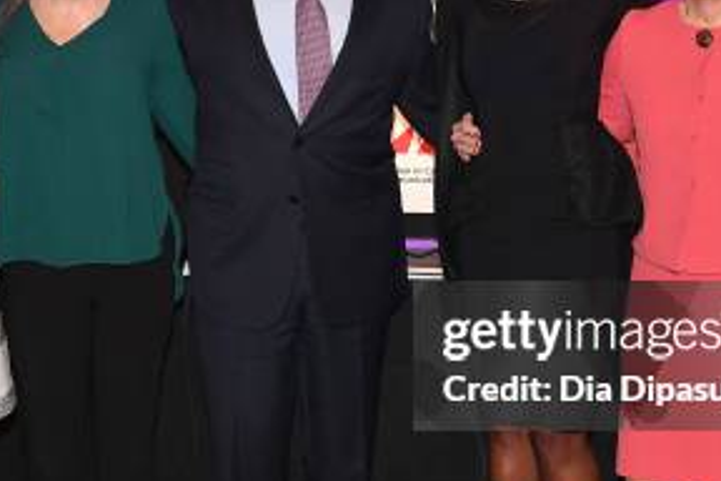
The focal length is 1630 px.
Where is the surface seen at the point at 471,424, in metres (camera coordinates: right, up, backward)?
(0.19, -0.31, -2.76)

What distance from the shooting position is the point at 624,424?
241 cm

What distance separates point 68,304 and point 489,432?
696 millimetres

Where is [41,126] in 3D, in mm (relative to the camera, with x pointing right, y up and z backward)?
(-477, 170, -2410)

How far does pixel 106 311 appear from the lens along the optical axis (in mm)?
2469

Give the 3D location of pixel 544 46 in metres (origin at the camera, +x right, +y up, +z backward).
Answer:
(0.27, 0.29, -2.43)

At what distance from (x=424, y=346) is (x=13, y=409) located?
697mm

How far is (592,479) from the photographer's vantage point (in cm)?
256

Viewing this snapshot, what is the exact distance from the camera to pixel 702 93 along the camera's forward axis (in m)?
2.26

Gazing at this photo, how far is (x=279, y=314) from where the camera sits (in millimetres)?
2502

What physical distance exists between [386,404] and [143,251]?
62 cm

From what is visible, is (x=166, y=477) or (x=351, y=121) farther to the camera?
(x=166, y=477)

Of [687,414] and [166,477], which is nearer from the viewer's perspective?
[687,414]

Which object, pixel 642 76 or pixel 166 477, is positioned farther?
pixel 166 477

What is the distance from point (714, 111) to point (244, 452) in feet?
2.94

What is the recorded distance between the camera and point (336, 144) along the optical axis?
8.07 feet

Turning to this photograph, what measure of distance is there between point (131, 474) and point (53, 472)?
0.39 ft

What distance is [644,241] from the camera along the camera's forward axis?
2.34 metres

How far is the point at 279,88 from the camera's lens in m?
2.44

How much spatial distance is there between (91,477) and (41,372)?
0.66 ft

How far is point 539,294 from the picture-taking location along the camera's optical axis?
8.11 ft
